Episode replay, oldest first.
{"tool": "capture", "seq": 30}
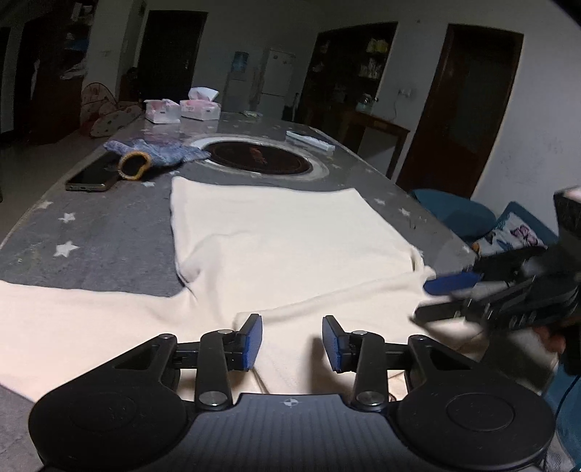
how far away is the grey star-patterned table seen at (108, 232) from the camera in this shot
~22.2 cm

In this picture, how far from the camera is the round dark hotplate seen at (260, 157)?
~53.0 cm

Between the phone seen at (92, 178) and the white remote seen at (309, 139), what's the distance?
~59.7 cm

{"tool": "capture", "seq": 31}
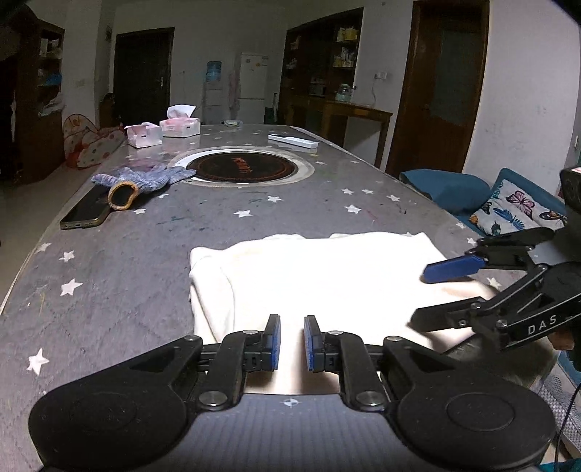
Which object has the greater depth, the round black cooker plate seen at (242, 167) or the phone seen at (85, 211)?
the round black cooker plate

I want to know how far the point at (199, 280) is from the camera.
~20.0 cm

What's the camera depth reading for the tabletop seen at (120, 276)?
~22.3 cm

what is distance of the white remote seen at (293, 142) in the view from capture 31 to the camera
~73.5 cm

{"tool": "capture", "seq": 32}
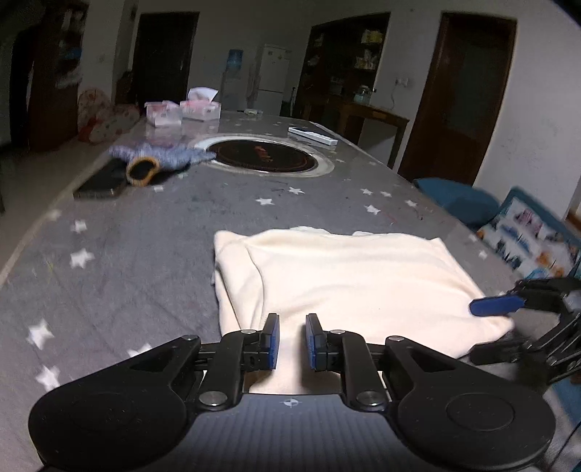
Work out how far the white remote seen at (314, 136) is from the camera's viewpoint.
~72.6 cm

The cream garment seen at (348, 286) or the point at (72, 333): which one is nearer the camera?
the point at (72, 333)

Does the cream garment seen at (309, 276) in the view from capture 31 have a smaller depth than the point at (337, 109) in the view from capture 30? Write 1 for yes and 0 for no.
1

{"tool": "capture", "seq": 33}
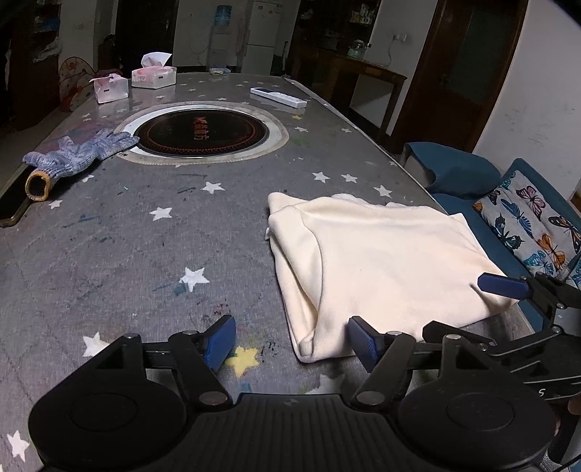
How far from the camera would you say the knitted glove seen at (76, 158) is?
~25.5 cm

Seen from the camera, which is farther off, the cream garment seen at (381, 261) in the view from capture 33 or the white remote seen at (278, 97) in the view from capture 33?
the white remote

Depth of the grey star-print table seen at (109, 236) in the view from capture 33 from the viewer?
~20.7 cm

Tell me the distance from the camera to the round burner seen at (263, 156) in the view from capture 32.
~52.6 cm

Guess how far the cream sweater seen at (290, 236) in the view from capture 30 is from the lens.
~28.2 cm

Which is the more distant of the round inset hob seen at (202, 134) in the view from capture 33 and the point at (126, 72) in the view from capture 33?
the point at (126, 72) in the view from capture 33

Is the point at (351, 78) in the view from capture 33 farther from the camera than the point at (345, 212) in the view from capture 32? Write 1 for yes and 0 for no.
1

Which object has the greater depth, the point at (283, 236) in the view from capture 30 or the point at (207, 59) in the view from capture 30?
the point at (207, 59) in the view from capture 30

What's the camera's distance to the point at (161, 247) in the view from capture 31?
~27.0 cm

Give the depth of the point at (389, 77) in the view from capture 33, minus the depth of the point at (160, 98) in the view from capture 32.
-170.1 cm

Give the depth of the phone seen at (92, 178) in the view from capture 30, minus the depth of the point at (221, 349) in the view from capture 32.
19.8 cm

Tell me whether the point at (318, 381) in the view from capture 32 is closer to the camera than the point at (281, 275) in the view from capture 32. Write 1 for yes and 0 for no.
1

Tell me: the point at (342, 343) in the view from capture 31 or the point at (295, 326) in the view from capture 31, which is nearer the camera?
the point at (342, 343) in the view from capture 31

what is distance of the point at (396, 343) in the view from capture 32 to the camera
~9.2 cm

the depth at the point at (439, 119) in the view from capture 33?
~179.1 cm

